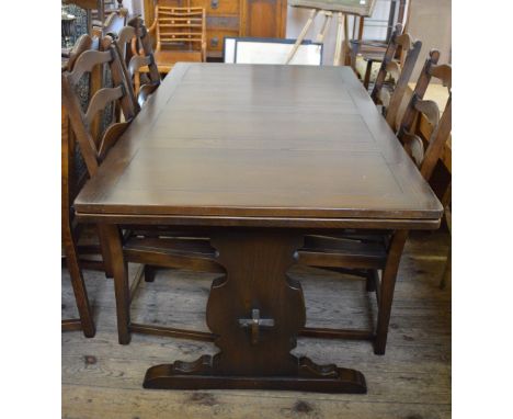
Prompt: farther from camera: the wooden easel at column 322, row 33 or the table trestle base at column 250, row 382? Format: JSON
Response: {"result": "wooden easel"}

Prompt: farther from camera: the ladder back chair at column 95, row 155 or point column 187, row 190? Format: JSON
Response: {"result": "ladder back chair at column 95, row 155"}

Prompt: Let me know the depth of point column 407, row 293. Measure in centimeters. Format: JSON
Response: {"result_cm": 269.0}

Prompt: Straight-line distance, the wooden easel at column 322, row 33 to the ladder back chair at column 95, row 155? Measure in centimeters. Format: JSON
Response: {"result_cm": 250.1}

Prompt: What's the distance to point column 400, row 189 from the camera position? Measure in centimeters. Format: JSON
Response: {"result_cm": 188.1}

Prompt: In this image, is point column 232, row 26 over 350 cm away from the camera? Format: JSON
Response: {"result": true}

